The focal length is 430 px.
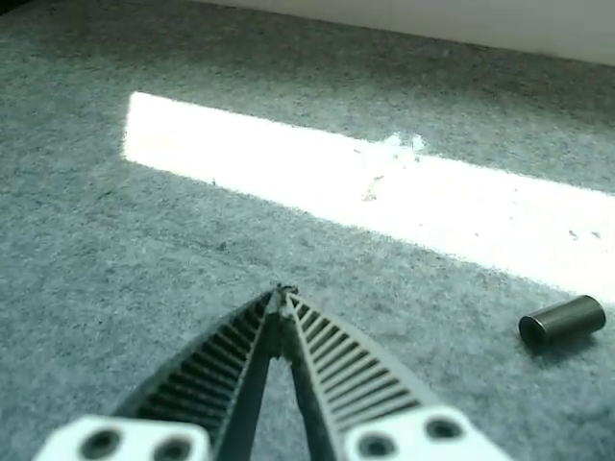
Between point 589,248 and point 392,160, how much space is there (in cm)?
12.7

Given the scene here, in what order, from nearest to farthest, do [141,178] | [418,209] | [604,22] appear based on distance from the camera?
[418,209], [141,178], [604,22]

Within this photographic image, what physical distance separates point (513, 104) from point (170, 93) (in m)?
0.271

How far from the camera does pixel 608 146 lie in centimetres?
30.5

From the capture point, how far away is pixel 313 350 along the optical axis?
0.101m

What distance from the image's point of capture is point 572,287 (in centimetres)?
22.8

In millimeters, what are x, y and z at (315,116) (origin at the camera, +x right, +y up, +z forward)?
(6, 86, 329)

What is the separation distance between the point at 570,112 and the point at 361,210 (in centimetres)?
19.6

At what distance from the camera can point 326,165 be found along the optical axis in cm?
29.3

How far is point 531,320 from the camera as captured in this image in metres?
0.200

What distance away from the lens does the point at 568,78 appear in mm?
363

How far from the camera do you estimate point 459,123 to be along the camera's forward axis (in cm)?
32.3

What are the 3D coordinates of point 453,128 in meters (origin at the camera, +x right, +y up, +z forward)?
(0.107, 0.075, 0.319)

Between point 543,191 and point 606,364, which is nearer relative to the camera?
point 606,364

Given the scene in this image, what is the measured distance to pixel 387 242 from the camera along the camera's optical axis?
24.8cm

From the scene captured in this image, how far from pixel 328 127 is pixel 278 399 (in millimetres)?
201

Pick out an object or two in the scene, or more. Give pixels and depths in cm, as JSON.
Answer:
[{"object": "dark sleeve", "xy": [564, 322], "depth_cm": 19.8}]
